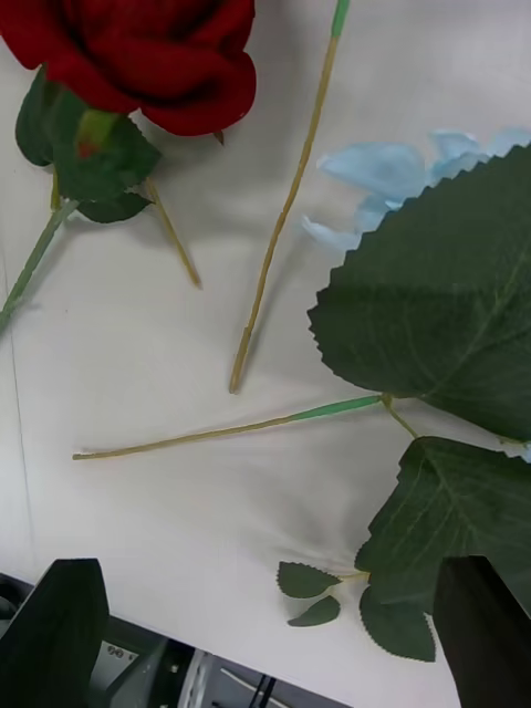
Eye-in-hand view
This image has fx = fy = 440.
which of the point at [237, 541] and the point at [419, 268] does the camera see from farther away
The point at [237, 541] is more distant.
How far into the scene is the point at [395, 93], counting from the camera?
That's 0.17 m.
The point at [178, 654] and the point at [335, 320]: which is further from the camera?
Probably the point at [178, 654].
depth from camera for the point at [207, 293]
0.22 m, roughly.
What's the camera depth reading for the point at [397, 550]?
0.17 m or so.
